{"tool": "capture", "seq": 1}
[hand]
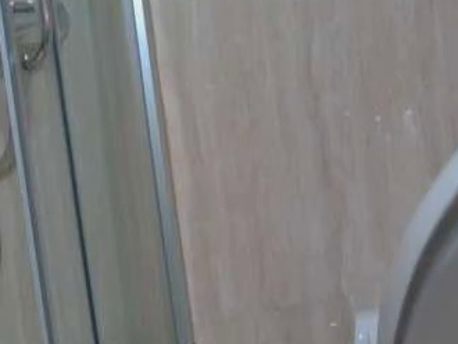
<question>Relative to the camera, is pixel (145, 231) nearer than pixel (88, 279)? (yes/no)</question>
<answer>no</answer>
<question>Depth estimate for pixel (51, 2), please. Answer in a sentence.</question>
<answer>It's roughly 74.2 centimetres from the lens.</answer>
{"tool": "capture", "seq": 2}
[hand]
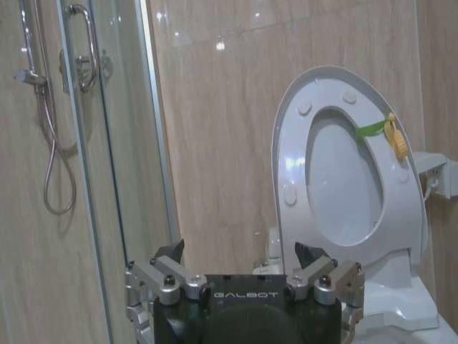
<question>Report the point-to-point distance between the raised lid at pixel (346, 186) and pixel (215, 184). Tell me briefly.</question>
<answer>About 53.4 centimetres.</answer>
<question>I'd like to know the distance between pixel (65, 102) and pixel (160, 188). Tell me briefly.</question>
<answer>Close to 53.9 centimetres.</answer>
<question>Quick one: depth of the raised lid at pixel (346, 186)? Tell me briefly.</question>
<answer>Somewhere near 70.0 centimetres.</answer>
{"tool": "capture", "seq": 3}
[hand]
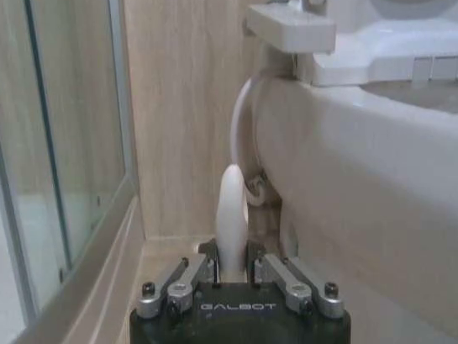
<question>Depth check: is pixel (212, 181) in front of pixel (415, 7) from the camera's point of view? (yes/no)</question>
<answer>no</answer>
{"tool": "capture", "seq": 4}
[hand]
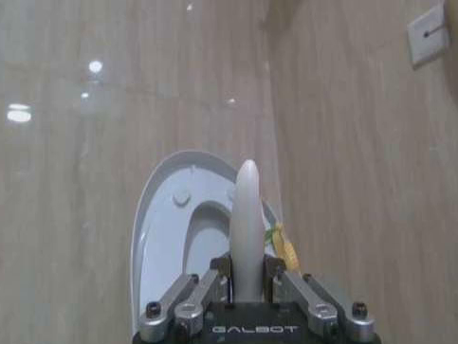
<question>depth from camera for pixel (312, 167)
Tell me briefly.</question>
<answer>Somewhere near 108.0 centimetres.</answer>
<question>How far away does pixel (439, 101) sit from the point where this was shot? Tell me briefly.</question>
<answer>Somewhere near 74.8 centimetres.</answer>
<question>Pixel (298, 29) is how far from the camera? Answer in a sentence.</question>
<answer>The depth is 115.0 centimetres.</answer>
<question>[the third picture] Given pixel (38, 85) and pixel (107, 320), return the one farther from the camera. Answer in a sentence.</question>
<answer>That's pixel (107, 320).</answer>
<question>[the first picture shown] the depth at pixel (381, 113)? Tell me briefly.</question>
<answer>Maybe 103.2 centimetres.</answer>
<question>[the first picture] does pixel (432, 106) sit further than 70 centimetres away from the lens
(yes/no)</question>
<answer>yes</answer>
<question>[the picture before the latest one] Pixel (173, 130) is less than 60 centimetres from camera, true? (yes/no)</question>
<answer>no</answer>
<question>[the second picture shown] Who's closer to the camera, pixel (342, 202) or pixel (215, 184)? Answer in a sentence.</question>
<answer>Pixel (342, 202) is nearer the lens.</answer>
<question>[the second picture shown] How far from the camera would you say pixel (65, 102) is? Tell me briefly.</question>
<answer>105.3 centimetres or so.</answer>
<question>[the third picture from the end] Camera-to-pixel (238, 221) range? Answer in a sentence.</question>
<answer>It's roughly 102.4 centimetres from the lens.</answer>
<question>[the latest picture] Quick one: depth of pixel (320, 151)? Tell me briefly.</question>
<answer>Approximately 105.6 centimetres.</answer>
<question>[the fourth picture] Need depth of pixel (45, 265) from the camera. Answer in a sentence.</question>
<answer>The depth is 74.5 centimetres.</answer>
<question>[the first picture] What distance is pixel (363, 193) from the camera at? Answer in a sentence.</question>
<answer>It's about 104.1 centimetres away.</answer>
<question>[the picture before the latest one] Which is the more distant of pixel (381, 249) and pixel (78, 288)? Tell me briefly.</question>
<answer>Farther: pixel (78, 288)</answer>
